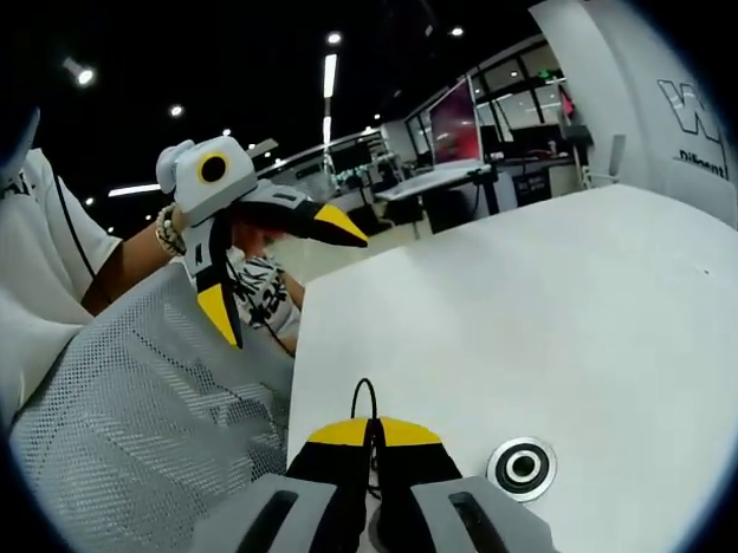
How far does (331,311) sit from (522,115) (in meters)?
3.280

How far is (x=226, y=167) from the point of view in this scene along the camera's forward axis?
0.570 feet

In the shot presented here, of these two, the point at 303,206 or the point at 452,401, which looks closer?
the point at 452,401

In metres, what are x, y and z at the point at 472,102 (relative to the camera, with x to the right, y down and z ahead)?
(0.226, -0.395, 0.423)

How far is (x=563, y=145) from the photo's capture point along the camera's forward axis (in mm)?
1361

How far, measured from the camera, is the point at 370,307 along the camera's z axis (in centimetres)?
32.8

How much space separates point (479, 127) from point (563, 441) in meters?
0.572

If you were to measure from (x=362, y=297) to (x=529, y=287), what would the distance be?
0.747 ft

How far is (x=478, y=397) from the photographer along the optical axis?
15.6 centimetres

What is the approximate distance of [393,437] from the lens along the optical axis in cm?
8.2

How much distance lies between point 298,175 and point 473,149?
4.431m

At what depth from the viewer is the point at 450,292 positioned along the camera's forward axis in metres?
0.295

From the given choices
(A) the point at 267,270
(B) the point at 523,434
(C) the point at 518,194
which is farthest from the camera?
(C) the point at 518,194

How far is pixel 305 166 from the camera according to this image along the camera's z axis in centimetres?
423.7

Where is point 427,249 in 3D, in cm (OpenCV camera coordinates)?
(10.6, -4.9, 44.3)

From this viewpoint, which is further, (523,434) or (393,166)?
(393,166)

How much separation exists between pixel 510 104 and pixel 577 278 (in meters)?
3.311

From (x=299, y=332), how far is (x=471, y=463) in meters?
0.277

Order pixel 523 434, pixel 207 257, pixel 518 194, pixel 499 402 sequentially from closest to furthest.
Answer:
1. pixel 523 434
2. pixel 499 402
3. pixel 207 257
4. pixel 518 194

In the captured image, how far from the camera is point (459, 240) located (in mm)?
436

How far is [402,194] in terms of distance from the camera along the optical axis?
0.527m

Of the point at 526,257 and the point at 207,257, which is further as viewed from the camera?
the point at 526,257

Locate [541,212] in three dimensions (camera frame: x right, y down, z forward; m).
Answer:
(0.368, -0.145, 0.434)
